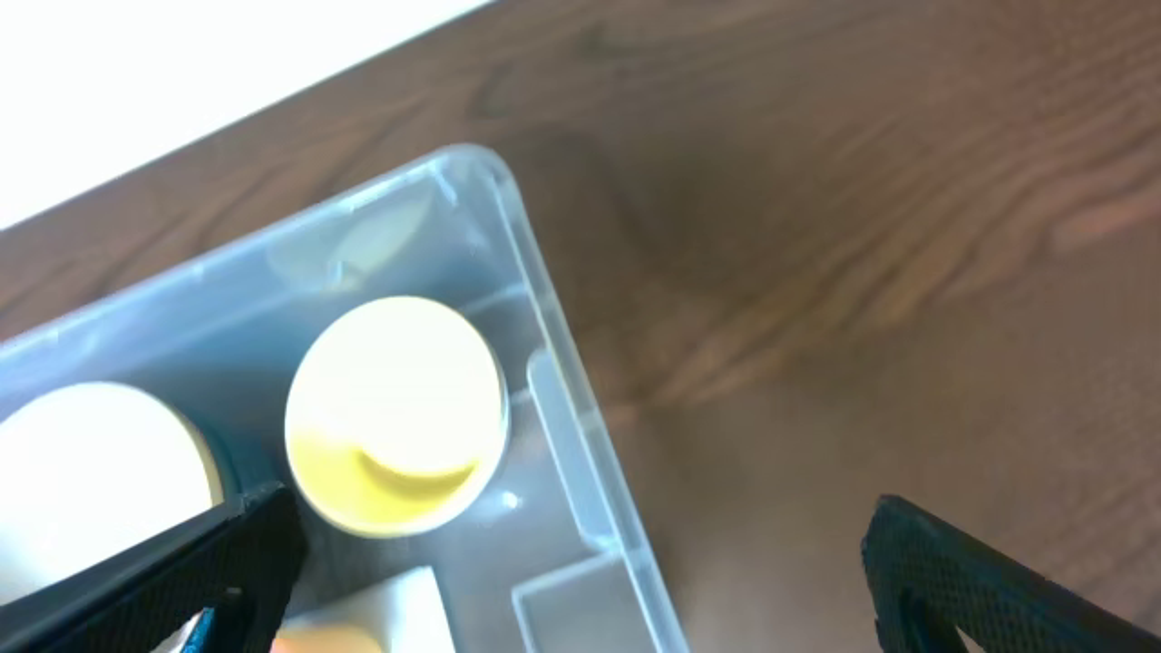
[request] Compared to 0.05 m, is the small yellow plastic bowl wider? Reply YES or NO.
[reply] YES.
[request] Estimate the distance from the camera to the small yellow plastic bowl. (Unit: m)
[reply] 0.341 m.
